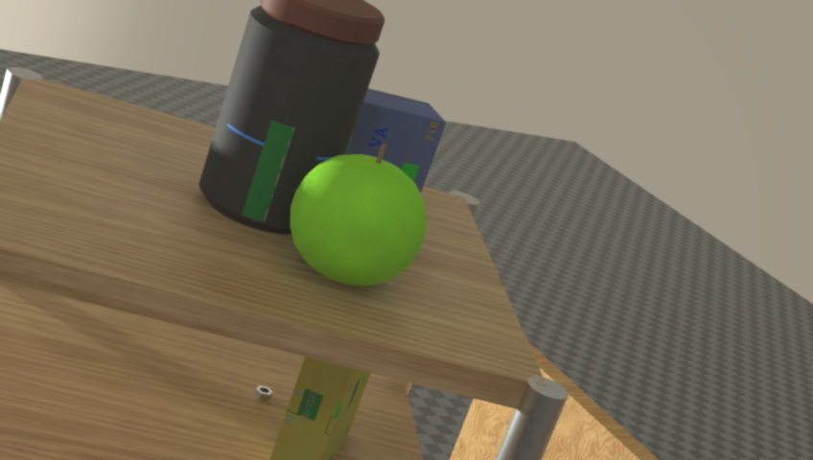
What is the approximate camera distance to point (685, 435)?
160.79 inches

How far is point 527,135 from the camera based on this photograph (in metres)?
6.849

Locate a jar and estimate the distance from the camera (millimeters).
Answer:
(289, 104), 716 millimeters

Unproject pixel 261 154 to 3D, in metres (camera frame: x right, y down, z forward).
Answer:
(-0.076, -0.039, 0.726)

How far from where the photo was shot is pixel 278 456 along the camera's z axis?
2.550 feet

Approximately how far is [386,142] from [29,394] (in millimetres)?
251

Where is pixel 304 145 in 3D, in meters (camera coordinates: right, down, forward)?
(-0.053, -0.044, 0.725)

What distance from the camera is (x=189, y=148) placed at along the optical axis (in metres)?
0.832

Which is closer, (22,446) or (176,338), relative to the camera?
(22,446)

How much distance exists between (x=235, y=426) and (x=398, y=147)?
0.192 meters

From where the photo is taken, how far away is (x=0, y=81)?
4.977 m

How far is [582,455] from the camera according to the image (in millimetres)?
1122

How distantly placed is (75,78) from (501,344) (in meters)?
4.823

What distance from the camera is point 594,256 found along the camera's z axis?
5.397 metres

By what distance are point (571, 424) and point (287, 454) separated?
0.414m

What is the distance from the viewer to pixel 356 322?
2.214ft

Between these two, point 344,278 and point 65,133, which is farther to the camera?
point 65,133

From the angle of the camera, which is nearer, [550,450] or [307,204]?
[307,204]
